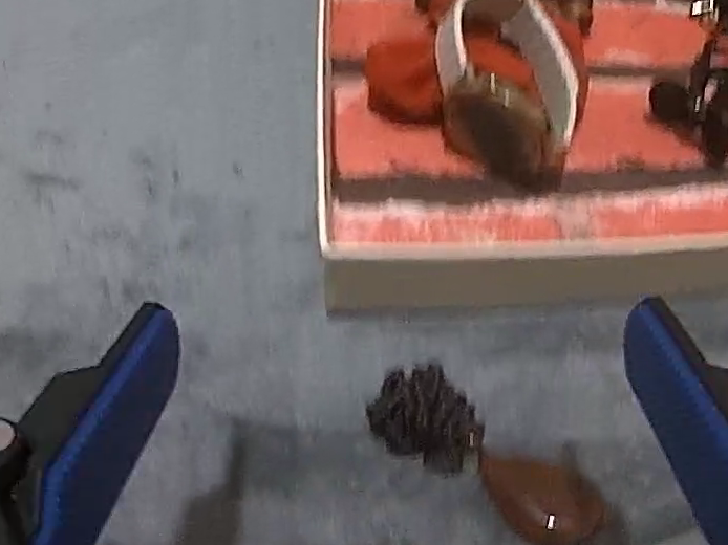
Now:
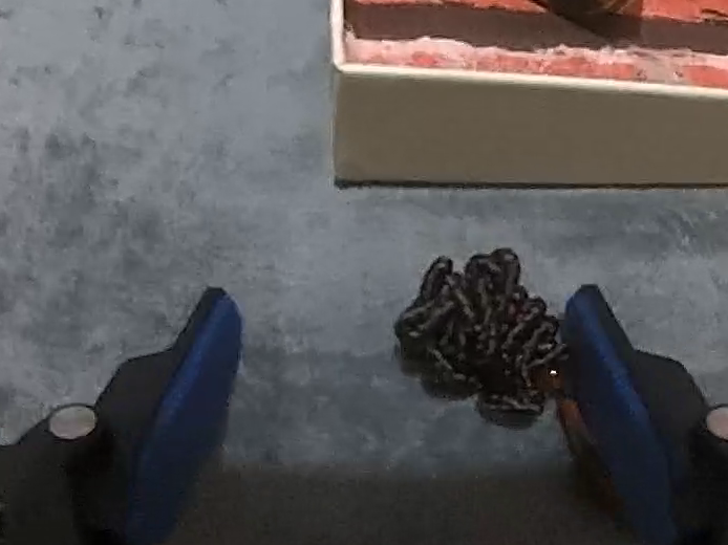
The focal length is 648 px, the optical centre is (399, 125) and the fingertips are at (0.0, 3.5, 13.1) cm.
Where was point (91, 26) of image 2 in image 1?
[144, 196]
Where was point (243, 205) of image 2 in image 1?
[266, 332]
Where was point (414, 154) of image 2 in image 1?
[383, 300]
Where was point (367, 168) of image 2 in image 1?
[350, 307]
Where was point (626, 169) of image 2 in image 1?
[542, 296]
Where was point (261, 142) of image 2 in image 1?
[276, 288]
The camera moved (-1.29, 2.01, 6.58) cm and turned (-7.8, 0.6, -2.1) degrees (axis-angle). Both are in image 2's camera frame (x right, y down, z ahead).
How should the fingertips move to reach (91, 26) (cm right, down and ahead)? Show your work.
Same point in image 1: (144, 196)
Lens distortion: too large to triangulate
Depth by eye ≈ 16.9 cm
Right of the camera ≈ -8.8 cm
Down from the camera ≈ -2.8 cm
From the fingertips = (right, down, depth) − fingertips = (-8.8, -2.8, 16.9) − (0.0, 3.5, 13.1) = (-8.8, -6.3, 3.8) cm
Would the fingertips close on that exact spot? no
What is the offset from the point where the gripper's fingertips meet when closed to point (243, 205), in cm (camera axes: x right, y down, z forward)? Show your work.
Same point in image 1: (266, 332)
Lens distortion: too large to triangulate
Depth by eye ≈ 13.8 cm
Right of the camera = (x − centre x) × depth / focal length = (243 − 399) × 13.8 / 648 = -3.3 cm
Down from the camera = (y − centre y) × depth / focal length = (205 − 125) × 13.8 / 648 = 1.7 cm
From the fingertips = (right, down, depth) − fingertips = (-3.3, 1.7, 13.8) − (0.0, 3.5, 13.1) = (-3.3, -1.8, 0.7) cm
Would the fingertips close on that exact spot? maybe
